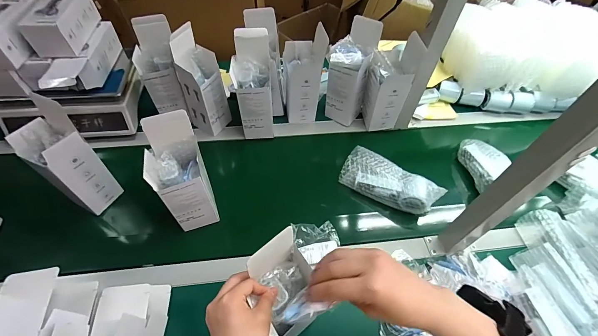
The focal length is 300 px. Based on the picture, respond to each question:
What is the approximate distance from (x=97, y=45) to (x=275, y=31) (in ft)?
1.271

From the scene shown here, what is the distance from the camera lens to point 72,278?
46.8cm

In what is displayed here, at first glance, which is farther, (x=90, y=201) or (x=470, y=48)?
(x=470, y=48)

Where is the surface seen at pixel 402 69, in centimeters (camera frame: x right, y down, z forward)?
(22.3, -21.3, 63.8)

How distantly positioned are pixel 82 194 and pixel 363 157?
0.566m

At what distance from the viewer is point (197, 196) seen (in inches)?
20.69

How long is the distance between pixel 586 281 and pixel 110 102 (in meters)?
0.978

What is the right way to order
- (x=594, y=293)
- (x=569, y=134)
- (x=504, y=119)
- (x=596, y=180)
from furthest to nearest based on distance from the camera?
1. (x=504, y=119)
2. (x=596, y=180)
3. (x=594, y=293)
4. (x=569, y=134)

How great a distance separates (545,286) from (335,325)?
0.361 m

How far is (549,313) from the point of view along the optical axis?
0.477 metres

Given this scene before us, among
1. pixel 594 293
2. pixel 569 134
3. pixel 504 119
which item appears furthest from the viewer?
pixel 504 119

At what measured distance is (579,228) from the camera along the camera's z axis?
0.545 meters

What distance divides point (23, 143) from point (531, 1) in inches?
51.60

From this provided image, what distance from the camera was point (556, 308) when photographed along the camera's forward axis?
47.9cm

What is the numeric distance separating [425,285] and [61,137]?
0.574 m

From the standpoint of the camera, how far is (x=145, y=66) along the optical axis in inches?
25.03

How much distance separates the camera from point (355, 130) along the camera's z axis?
780mm

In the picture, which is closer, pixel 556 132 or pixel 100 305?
pixel 556 132

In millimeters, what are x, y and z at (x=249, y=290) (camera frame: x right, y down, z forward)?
(-57, 141, 340)

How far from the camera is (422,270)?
1.827 feet

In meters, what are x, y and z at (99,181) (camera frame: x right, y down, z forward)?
(-0.392, 0.027, 0.582)

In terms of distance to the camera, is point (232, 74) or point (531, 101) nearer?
point (232, 74)

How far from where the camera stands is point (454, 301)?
0.284 m
